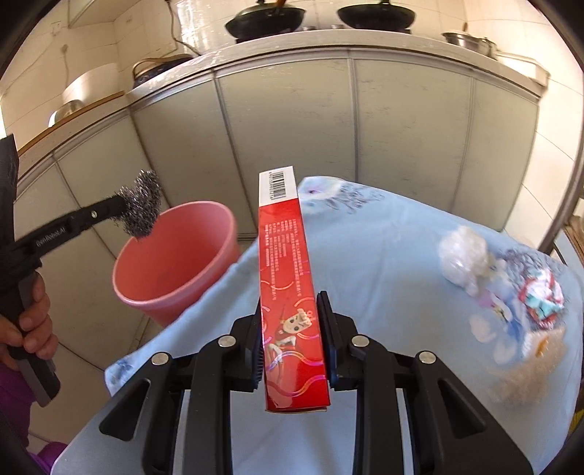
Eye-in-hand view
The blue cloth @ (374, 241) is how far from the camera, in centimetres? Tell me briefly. The blue cloth @ (374, 241) sits 26.7 centimetres from the camera.
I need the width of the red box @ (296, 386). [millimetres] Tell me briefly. To fit around the red box @ (296, 386), the fingers should spread 22 millimetres.
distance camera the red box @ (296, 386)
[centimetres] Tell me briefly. Looking through the camera, the red box @ (296, 386) is about 6.9 centimetres away.
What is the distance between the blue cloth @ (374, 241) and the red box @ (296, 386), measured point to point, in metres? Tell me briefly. Going straight from the blue cloth @ (374, 241) to the red box @ (296, 386) covers 0.228 metres.
